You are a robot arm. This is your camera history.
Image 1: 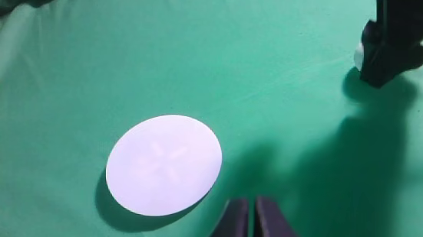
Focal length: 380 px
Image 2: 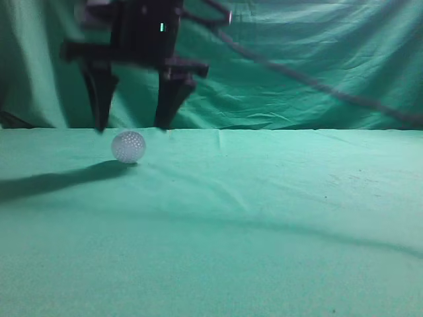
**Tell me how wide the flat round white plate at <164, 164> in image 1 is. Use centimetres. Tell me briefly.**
Something like 11.8 cm.

